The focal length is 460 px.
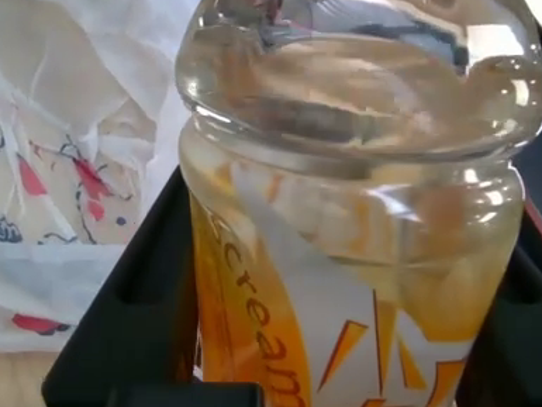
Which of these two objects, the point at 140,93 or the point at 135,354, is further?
the point at 140,93

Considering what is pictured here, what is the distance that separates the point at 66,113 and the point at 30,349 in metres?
0.216

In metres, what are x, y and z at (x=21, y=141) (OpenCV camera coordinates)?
(-0.162, -0.041, 0.302)

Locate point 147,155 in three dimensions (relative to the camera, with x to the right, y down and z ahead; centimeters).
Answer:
(-10.9, -4.3, 40.7)

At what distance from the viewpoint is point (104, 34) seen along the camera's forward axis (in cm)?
39.4

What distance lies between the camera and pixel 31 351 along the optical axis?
0.216m

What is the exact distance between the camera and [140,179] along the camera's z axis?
40.1 cm

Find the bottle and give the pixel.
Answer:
(359, 213)

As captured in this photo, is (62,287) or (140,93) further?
(140,93)

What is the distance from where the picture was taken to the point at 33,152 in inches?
12.09

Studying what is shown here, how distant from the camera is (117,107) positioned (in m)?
0.418

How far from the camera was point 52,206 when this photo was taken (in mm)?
293

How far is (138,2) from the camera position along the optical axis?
37.4cm

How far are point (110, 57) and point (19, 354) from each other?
276mm

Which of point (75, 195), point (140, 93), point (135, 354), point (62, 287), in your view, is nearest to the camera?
point (135, 354)

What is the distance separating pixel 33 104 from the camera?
13.24 inches

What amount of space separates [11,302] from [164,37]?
25.2 cm

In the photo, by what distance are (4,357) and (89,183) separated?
0.170 metres
